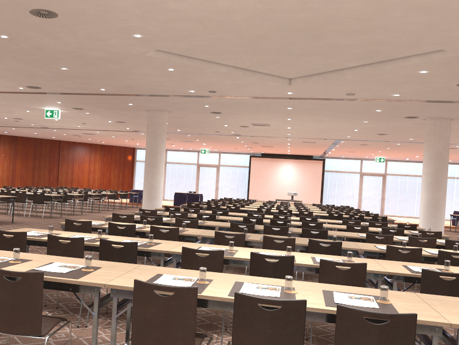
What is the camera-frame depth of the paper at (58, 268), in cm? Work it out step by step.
Edge pixels: (34, 268), (83, 266)
Real span across the view ≈ 40.6 cm
Apparent span = sqrt((83 - 34)^2 + (268 - 266)^2) = 49 px
Focal length ≈ 510 px
Distance from the camera = focal length * real span / apparent span = 510 * 40.6 / 49 = 422.6 cm
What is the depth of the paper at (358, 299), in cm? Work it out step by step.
Edge pixels: (333, 297), (376, 302)
Real span across the view ≈ 31.0 cm
Apparent span = sqrt((376 - 333)^2 + (302 - 297)^2) = 43 px
Distance from the camera = focal length * real span / apparent span = 510 * 31.0 / 43 = 367.7 cm
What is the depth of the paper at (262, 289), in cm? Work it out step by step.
Edge pixels: (241, 288), (280, 292)
Real span across the view ≈ 29.4 cm
Apparent span = sqrt((280 - 241)^2 + (292 - 288)^2) = 39 px
Distance from the camera = focal length * real span / apparent span = 510 * 29.4 / 39 = 384.5 cm
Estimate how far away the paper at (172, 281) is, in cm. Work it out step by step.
Edge pixels: (153, 282), (197, 279)
Real span across the view ≈ 34.6 cm
Apparent span = sqrt((197 - 153)^2 + (282 - 279)^2) = 44 px
Distance from the camera = focal length * real span / apparent span = 510 * 34.6 / 44 = 401.0 cm
